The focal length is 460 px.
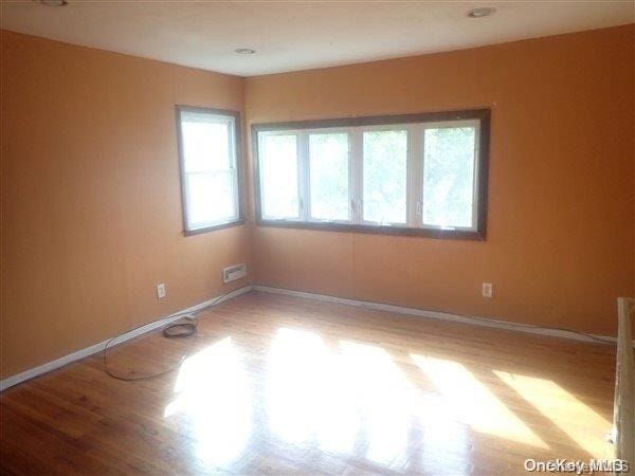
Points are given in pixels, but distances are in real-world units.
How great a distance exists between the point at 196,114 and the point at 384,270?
7.70ft

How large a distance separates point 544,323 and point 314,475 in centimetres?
250

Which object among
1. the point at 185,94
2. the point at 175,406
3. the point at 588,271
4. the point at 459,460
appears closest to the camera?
the point at 459,460

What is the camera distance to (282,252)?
5.07 m

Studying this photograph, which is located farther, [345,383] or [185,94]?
[185,94]

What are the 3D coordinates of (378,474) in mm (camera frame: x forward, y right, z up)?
(2217, 291, -1133)

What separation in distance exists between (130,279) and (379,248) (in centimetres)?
226

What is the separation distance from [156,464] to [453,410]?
1.68m

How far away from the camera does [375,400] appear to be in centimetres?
289

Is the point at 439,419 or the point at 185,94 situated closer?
the point at 439,419

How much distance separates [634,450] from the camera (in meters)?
1.14

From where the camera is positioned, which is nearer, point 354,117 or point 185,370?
point 185,370

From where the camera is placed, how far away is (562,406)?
2.76 metres

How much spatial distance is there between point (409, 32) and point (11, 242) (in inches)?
120

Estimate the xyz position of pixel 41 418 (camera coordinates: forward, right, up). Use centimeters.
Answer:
(276, -164, -108)

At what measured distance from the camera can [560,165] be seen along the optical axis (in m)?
3.57

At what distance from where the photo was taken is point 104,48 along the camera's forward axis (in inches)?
137

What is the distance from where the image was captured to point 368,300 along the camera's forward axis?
462 cm

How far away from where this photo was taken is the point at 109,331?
12.4 feet

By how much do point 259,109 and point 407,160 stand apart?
68.4 inches

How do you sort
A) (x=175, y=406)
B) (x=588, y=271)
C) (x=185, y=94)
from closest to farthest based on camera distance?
(x=175, y=406)
(x=588, y=271)
(x=185, y=94)

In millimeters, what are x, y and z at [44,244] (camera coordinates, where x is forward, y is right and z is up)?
(3270, -1924, -49)

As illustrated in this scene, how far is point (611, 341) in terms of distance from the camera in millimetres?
3580
